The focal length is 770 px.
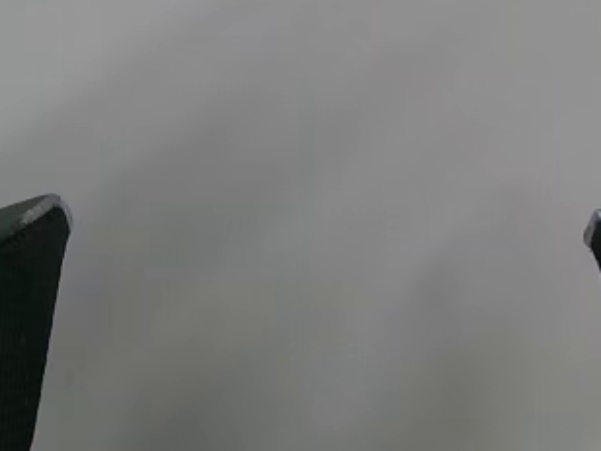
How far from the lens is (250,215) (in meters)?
0.14

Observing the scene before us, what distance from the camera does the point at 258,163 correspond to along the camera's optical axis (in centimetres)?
14.7

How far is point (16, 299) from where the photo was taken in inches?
3.20

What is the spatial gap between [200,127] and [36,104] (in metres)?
0.03

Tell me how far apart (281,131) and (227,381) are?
4.9 cm

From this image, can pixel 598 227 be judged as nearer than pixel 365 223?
Yes

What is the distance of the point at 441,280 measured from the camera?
5.67 inches

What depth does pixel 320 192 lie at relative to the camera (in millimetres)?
148

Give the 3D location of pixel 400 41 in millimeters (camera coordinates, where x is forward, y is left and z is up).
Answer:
(158, -21, 38)

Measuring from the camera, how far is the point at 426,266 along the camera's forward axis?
0.476 ft

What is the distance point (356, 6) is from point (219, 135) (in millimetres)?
41

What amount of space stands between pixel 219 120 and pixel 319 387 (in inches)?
2.12

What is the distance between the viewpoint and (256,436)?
13.1 centimetres

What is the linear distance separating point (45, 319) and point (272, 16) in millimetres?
87

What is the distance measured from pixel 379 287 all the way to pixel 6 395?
0.260 feet

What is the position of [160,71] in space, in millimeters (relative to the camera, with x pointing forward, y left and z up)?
(148, 28, 30)

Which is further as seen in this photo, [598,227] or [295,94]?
[295,94]

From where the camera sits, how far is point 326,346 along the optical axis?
0.14 metres

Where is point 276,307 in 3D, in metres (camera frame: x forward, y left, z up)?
(0.140, 0.005, -0.015)

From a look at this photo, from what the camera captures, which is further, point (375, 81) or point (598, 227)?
point (375, 81)

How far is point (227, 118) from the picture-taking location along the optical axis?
0.15 metres
